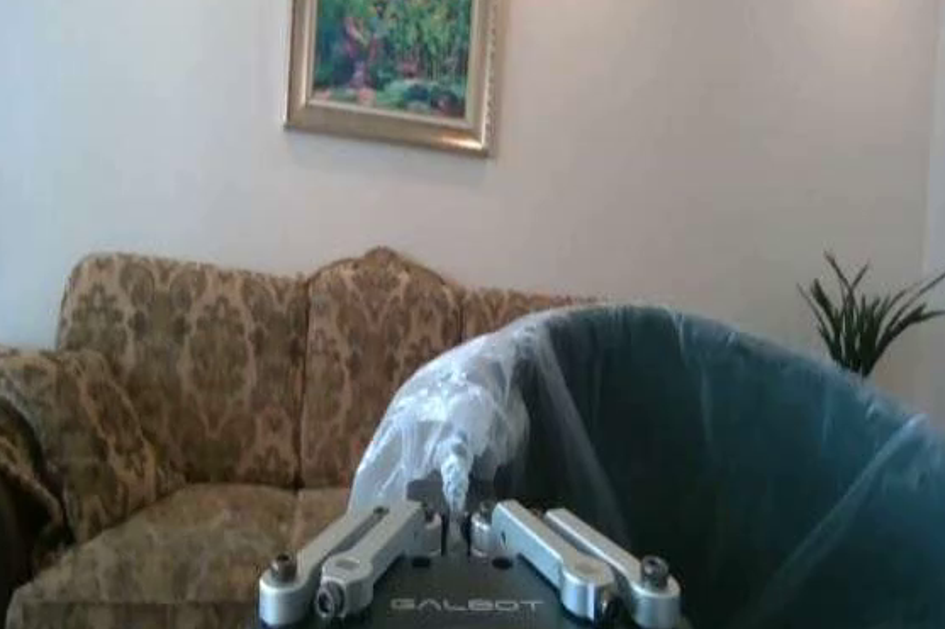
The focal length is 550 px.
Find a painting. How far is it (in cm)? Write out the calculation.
Location: (389, 27)
Edge pixels: (292, 20), (498, 33)
Size in pixels = sqrt((498 - 292)^2 + (33 - 20)^2) = 206 px
Physical size: about 81.4 cm
Distance from the camera = focal length * physical size / size in pixels = 550 * 81.4 / 206 = 217.3 cm
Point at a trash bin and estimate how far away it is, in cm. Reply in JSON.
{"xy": [720, 477], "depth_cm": 26.3}
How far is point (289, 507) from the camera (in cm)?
158.7
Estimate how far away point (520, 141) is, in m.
2.275
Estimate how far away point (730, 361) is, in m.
0.264
